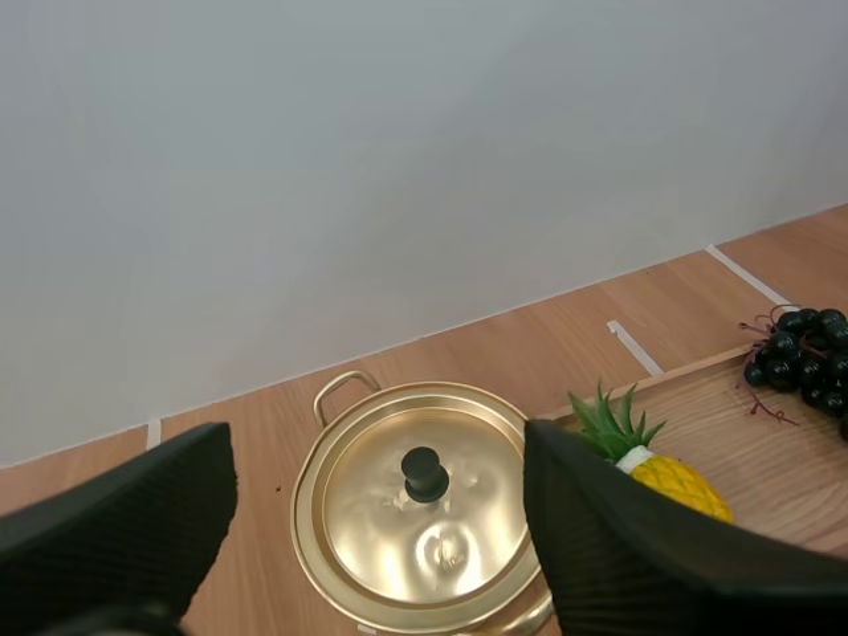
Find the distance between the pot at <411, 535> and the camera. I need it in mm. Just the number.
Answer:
284
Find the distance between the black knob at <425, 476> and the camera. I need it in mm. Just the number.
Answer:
289
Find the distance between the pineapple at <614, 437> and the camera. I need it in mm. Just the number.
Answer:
338
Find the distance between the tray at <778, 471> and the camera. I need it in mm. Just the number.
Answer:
371
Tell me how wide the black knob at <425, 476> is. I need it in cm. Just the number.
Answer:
2.2
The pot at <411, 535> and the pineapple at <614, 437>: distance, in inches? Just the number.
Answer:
5.8
